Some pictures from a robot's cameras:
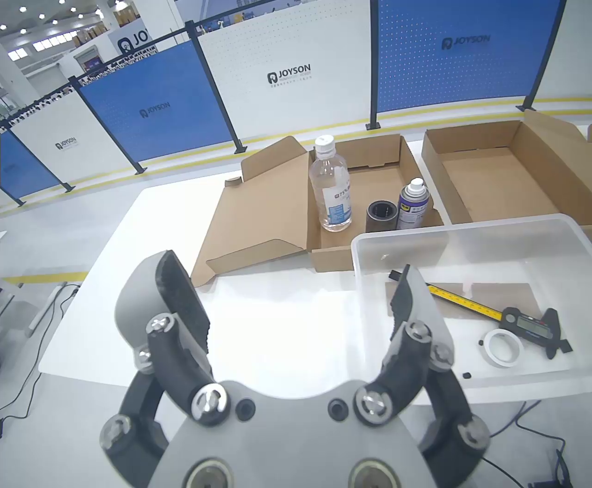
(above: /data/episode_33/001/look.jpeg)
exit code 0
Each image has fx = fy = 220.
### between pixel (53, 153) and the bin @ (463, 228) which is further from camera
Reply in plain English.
Of pixel (53, 153) and the bin @ (463, 228), the one with the larger depth is pixel (53, 153).

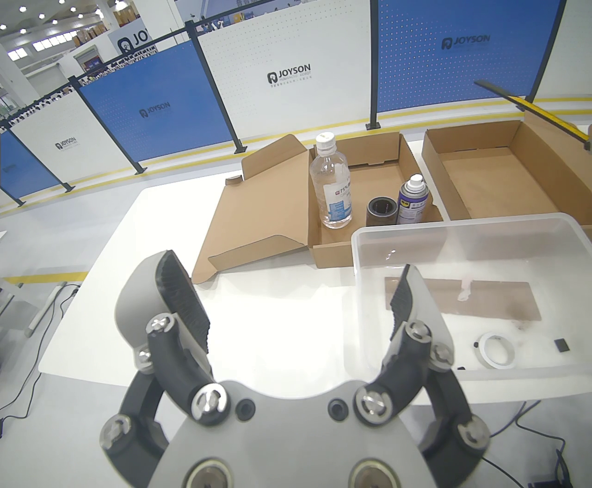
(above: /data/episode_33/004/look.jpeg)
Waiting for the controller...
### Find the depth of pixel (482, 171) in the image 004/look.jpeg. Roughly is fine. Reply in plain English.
From the lens, pixel (482, 171) in the image 004/look.jpeg is about 46 cm away.

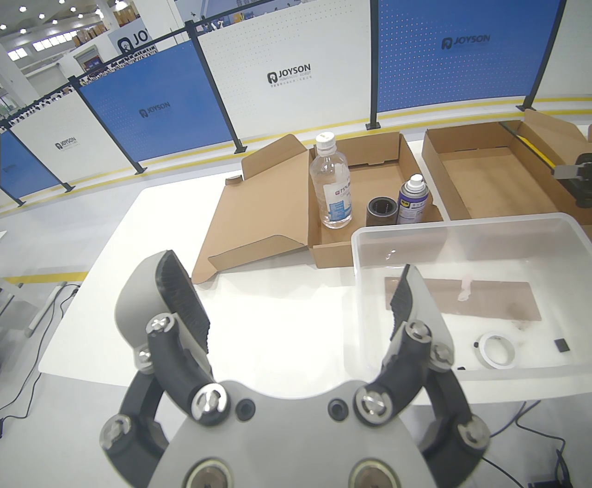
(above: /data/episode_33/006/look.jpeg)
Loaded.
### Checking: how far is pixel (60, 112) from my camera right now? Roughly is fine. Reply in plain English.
Measured from the camera, pixel (60, 112) is 242 cm away.

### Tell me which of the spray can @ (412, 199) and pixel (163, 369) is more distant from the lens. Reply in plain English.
In terms of distance to the camera, between the spray can @ (412, 199) and pixel (163, 369) the larger belongs to the spray can @ (412, 199).

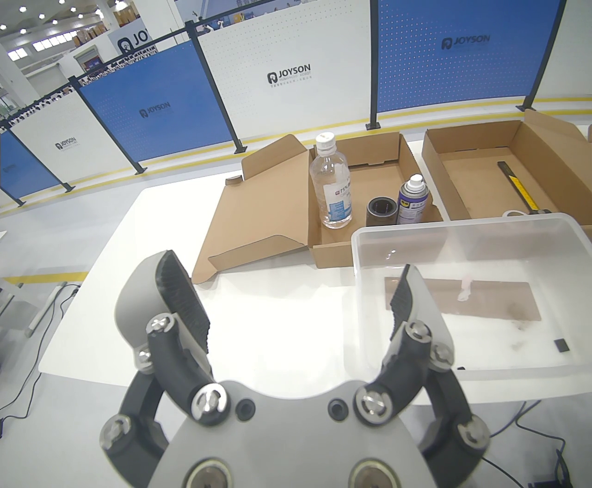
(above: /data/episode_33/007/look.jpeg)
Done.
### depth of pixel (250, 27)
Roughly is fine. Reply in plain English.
Seen from the camera, pixel (250, 27) lies at a depth of 175 cm.

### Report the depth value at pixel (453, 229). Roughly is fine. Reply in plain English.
Along the camera's viewing axis, pixel (453, 229) is 30 cm out.

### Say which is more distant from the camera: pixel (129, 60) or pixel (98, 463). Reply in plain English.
Of pixel (129, 60) and pixel (98, 463), the more distant from the viewpoint is pixel (129, 60).

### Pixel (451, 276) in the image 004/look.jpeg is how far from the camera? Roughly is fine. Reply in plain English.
Pixel (451, 276) in the image 004/look.jpeg appears at a camera distance of 35 cm.

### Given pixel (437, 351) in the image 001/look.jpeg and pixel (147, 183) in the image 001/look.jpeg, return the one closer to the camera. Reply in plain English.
Of pixel (437, 351) in the image 001/look.jpeg and pixel (147, 183) in the image 001/look.jpeg, the one in front from the camera's view is pixel (437, 351) in the image 001/look.jpeg.

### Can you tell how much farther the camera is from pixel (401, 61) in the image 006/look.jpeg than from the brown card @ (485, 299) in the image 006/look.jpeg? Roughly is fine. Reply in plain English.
Behind the brown card @ (485, 299) in the image 006/look.jpeg, at a greater camera distance, sits pixel (401, 61) in the image 006/look.jpeg, by 151 cm.

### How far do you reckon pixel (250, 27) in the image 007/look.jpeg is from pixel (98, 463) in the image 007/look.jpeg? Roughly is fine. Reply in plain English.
In the real scene, pixel (250, 27) in the image 007/look.jpeg and pixel (98, 463) in the image 007/look.jpeg are separated by 298 cm, point to point.

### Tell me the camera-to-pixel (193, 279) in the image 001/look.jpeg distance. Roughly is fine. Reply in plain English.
Measured from the camera, pixel (193, 279) in the image 001/look.jpeg is 45 cm away.

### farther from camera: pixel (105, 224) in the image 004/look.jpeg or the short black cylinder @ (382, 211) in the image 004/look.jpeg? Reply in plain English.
As for pixel (105, 224) in the image 004/look.jpeg and the short black cylinder @ (382, 211) in the image 004/look.jpeg, the farther away is pixel (105, 224) in the image 004/look.jpeg.

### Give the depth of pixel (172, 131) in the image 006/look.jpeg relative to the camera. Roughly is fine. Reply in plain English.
Relative to the camera, pixel (172, 131) in the image 006/look.jpeg sits at a depth of 255 cm.

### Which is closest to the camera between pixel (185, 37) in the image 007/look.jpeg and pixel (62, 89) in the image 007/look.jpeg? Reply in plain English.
Of pixel (185, 37) in the image 007/look.jpeg and pixel (62, 89) in the image 007/look.jpeg, the shallower in depth is pixel (185, 37) in the image 007/look.jpeg.

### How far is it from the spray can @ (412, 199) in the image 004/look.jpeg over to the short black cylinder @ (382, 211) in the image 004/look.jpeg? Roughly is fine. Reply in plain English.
The distance from the spray can @ (412, 199) in the image 004/look.jpeg to the short black cylinder @ (382, 211) in the image 004/look.jpeg is 6 cm.

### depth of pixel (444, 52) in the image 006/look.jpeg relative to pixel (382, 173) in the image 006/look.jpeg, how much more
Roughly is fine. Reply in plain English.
The range offset of pixel (444, 52) in the image 006/look.jpeg beyond pixel (382, 173) in the image 006/look.jpeg is 119 cm.

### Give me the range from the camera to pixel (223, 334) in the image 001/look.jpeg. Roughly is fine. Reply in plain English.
The z-distance from the camera to pixel (223, 334) in the image 001/look.jpeg is 38 cm.

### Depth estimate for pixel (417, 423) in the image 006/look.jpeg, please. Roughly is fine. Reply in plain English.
The z-distance from the camera to pixel (417, 423) in the image 006/look.jpeg is 25 cm.

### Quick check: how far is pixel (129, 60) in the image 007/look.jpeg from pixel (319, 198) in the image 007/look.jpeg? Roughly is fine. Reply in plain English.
Pixel (129, 60) in the image 007/look.jpeg and pixel (319, 198) in the image 007/look.jpeg sit about 292 cm from each other.

